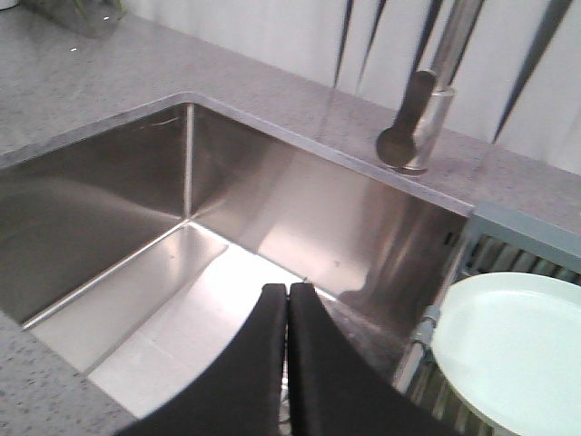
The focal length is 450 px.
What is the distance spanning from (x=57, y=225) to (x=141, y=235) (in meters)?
0.14

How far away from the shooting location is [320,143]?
20.57 inches

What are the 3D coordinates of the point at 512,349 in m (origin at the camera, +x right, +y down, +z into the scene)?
(0.185, 0.120, 0.379)

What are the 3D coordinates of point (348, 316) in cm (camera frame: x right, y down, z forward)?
(7.3, 14.2, 57.3)

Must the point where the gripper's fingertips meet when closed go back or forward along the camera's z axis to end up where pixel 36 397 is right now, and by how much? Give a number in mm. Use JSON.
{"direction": "forward", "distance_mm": 114}

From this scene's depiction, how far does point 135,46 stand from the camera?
71.0 centimetres

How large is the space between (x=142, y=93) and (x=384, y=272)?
0.37 metres

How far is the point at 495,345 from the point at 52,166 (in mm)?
448

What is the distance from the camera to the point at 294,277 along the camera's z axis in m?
0.62

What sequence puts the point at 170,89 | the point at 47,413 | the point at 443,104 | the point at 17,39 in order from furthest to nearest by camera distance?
the point at 17,39, the point at 170,89, the point at 443,104, the point at 47,413

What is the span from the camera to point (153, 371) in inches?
18.90

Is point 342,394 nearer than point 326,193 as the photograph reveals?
Yes

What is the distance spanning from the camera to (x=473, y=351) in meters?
0.38

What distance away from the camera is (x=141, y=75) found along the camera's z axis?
2.017 ft

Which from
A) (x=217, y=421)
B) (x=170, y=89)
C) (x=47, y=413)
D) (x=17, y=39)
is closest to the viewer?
(x=217, y=421)

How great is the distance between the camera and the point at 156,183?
23.75 inches

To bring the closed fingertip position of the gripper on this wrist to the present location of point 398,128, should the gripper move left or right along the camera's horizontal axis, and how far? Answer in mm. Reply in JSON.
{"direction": "right", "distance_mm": 102}

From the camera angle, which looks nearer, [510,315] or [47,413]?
[47,413]

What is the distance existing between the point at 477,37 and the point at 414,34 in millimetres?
76

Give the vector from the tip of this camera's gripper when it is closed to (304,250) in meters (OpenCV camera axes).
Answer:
(0.018, 0.030, 0.474)

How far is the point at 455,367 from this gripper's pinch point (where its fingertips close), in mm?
287

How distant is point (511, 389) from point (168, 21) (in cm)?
77.1

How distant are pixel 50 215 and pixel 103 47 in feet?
1.08

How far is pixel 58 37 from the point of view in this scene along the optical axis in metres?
0.70

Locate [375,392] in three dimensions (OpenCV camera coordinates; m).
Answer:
(0.013, 0.029, 0.070)

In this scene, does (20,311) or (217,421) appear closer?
(217,421)

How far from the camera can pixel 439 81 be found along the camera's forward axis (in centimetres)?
44.9
